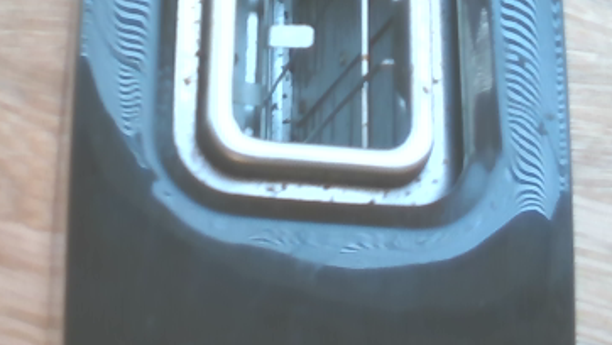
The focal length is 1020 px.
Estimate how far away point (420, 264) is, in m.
0.157
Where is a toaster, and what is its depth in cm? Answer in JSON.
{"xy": [311, 315], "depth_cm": 15.2}
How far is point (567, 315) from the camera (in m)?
0.158
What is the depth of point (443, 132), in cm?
16.6
